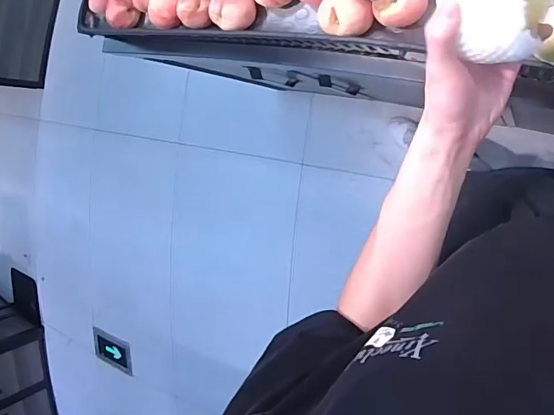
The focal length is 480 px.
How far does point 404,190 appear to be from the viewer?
400 millimetres

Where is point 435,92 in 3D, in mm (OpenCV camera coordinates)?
(118, -89, 343)

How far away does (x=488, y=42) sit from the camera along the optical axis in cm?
30.2

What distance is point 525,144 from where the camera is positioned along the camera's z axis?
138.8cm

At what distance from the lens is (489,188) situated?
0.523m

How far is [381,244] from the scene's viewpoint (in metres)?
0.423

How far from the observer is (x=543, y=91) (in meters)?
1.257

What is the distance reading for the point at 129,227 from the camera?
2.327 m

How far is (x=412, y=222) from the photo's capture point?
407mm

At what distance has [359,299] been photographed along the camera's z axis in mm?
444
